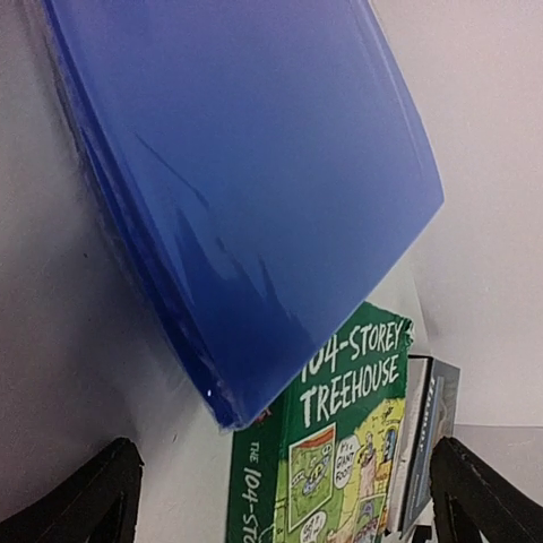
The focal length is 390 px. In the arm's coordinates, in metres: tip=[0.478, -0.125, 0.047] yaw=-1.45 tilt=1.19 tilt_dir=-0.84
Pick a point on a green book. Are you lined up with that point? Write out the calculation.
Green book: pixel (313, 460)
Going straight down, the gripper lands at: (178, 434)
Gap right in the picture ≈ 0.052 m
Gap up in the picture ≈ -0.023 m
Picture right, in the arm's axes = (cos(yaw), sin(yaw)) = (cos(-1.45), sin(-1.45)) = (0.121, -0.993)
Picture up, in the arm's axes = (-sin(yaw), cos(yaw)) = (0.993, 0.121)
Move = gap right × picture right + gap up × picture up = 0.052 × (0.121, -0.993) + (-0.023) × (0.993, 0.121) = (-0.017, -0.054) m
Goal = tip + move = (0.478, -0.125) + (-0.017, -0.054) = (0.461, -0.179) m
Length of the move = √((-0.017)² + (-0.054)²) = 0.057 m
Lined up (within 0.02 m)? 0.057 ≥ 0.02, so no
